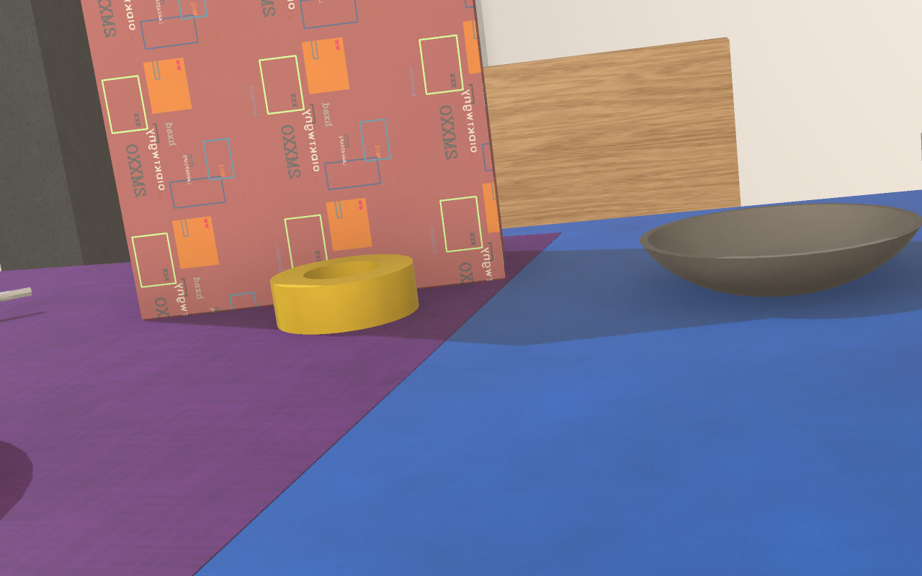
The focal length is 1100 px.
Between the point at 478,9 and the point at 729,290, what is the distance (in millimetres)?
4728

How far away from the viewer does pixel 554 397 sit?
31.9 cm

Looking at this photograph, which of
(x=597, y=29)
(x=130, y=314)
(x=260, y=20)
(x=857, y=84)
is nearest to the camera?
(x=260, y=20)

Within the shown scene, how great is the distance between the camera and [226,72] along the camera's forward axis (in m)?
0.467

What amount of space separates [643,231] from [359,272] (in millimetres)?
165

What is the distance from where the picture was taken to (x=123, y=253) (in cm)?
350.5

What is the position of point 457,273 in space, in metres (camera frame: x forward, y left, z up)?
(0.483, 0.001, 0.007)

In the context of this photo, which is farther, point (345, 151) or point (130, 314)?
point (130, 314)

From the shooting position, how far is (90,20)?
464 mm

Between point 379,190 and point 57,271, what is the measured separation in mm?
283

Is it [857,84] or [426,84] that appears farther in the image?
[857,84]

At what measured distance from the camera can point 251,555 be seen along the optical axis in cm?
23.9

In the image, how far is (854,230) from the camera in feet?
1.431

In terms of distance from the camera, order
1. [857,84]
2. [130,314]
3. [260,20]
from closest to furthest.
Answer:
[260,20], [130,314], [857,84]

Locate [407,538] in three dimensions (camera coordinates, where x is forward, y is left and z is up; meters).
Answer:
(0.238, 0.012, -0.054)

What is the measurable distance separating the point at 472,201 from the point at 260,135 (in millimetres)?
96

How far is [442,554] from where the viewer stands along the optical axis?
228mm

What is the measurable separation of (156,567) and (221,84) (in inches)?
10.84

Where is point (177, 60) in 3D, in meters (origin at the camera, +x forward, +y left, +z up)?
(0.467, 0.121, 0.097)

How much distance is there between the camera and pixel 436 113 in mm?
468

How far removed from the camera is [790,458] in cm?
25.4

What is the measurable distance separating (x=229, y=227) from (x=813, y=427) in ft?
0.950

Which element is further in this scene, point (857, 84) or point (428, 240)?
point (857, 84)
